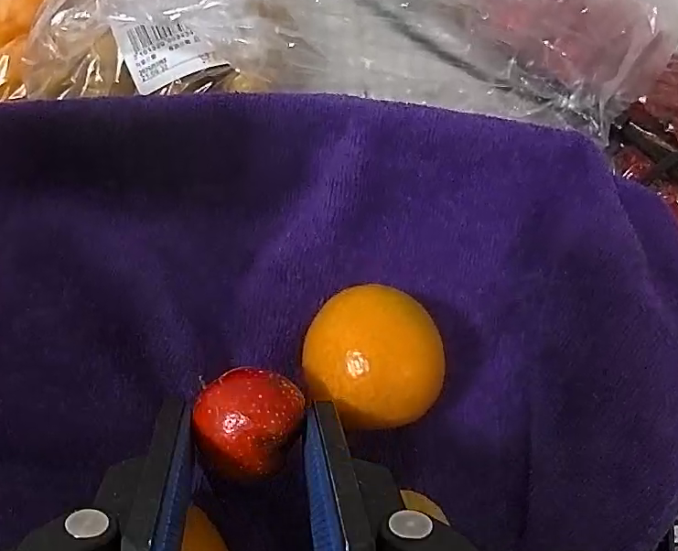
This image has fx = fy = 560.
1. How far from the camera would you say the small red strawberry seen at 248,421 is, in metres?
I'd estimate 0.106 metres.
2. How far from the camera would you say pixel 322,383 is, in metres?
I'd estimate 0.127 metres.
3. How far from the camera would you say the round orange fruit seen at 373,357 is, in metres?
I'd estimate 0.123 metres.
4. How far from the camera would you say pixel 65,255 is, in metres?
I'd estimate 0.160 metres.
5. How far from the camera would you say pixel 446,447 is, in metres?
I'd estimate 0.137 metres.
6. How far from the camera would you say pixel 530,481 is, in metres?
I'd estimate 0.130 metres.
